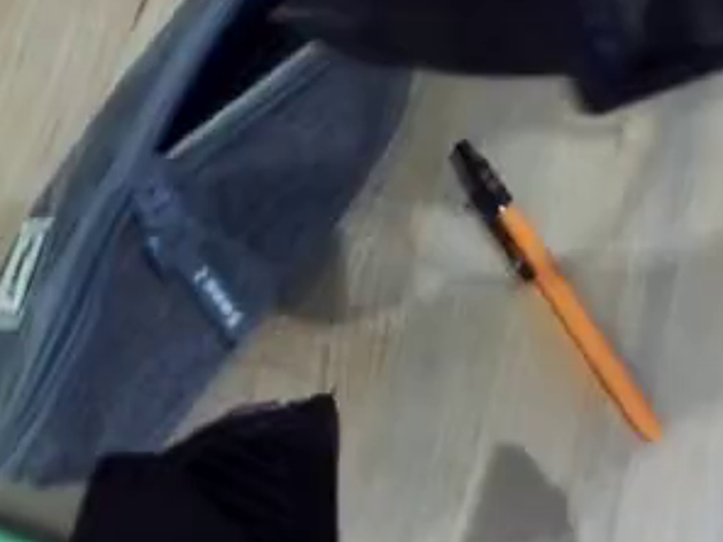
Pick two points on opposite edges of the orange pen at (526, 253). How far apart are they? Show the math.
Physical size: about 14.5 cm
Edge pixels: (456, 148), (651, 440)
Apparent size = sqrt((651 - 456)^2 + (440 - 148)^2) = 351 px
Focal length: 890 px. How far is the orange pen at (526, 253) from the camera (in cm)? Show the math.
Distance = focal length * physical size / apparent size = 890 * 14.5 / 351 = 36.8 cm
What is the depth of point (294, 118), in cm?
27.5
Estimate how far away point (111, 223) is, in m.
0.241
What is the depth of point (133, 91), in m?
0.254
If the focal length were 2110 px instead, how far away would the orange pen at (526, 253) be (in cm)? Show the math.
Distance = focal length * physical size / apparent size = 2110 * 14.5 / 351 = 87.2 cm
